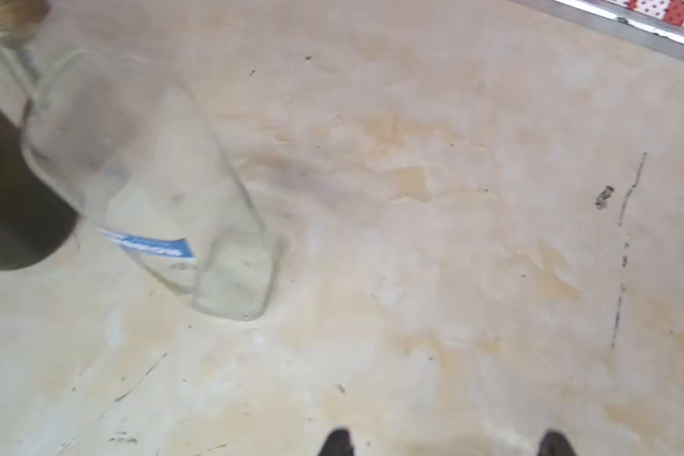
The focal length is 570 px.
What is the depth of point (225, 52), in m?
0.493
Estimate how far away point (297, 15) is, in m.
0.514
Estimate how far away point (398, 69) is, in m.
0.483
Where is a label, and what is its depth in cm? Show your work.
Position in the image: (171, 248)
Edges: (109, 238), (191, 250)
Size in the image = √((191 − 109)² + (250 − 238)²) = 83 px
True size ≈ 3.9 cm
Distance from the camera = focal length × true size / size in the image = 570 × 3.9 / 83 = 26.8 cm
